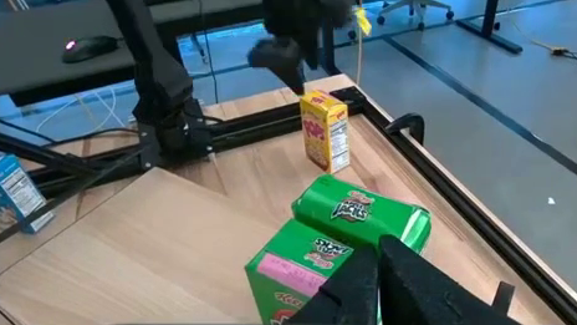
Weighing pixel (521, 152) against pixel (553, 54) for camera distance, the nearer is pixel (521, 152).
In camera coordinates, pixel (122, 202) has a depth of 0.5 meters.
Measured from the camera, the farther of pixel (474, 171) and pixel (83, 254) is pixel (474, 171).
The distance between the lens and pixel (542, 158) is 2.0 meters.
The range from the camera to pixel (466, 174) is 1.9 meters.
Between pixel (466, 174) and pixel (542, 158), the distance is 0.4 meters.
